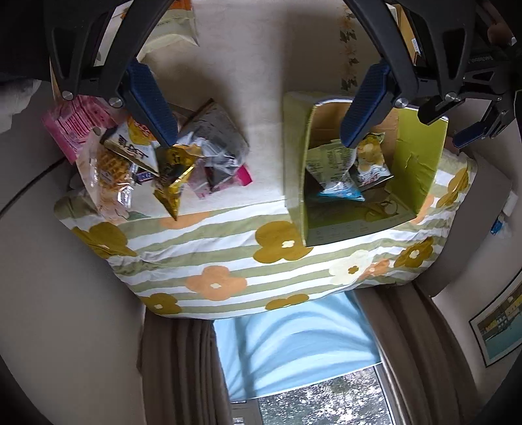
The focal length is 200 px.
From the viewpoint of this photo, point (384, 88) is 60 mm away.
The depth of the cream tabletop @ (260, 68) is 271 mm.
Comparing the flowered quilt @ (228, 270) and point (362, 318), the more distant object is point (362, 318).
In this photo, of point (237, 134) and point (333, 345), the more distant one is point (333, 345).
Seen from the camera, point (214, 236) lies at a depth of 710 mm.
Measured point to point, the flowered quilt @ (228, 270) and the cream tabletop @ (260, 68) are 775 mm apart.
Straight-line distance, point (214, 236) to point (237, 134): 511 mm.
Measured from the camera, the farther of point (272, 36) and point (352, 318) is point (352, 318).
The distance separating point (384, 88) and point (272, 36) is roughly 283 mm.
